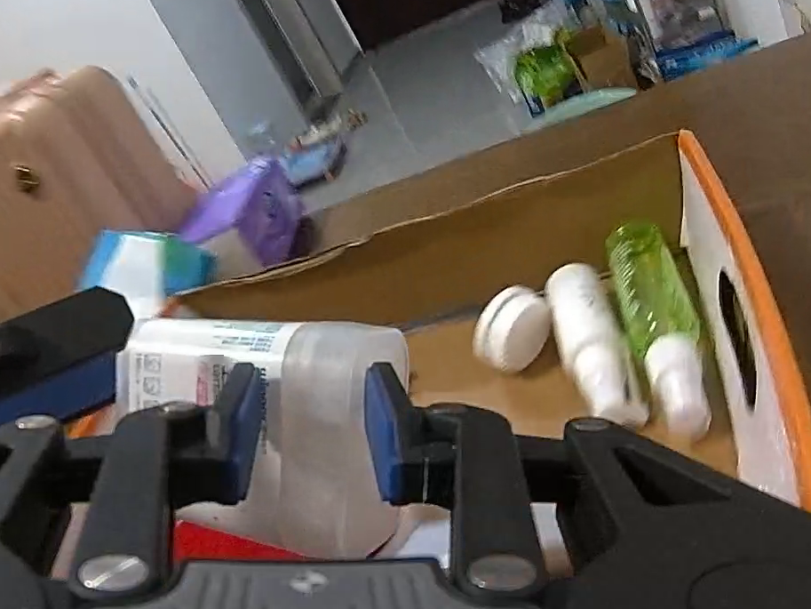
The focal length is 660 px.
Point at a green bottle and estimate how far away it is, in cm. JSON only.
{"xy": [656, 302], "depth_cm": 26.1}
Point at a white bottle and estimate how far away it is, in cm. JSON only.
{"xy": [590, 338], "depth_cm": 26.7}
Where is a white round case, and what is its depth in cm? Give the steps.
Position in the image: (510, 326)
Endpoints: (491, 366), (535, 291)
Span in pixels = √((535 − 491)² + (366 − 291)²) = 87 px
Physical span ≈ 4.1 cm
Distance = focal length × physical span ÷ span in pixels = 660 × 4.1 ÷ 87 = 31.1 cm
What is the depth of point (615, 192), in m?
0.307
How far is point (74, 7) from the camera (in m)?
2.738
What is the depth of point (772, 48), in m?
0.430
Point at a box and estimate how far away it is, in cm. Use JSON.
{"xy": [754, 311], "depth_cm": 18.1}
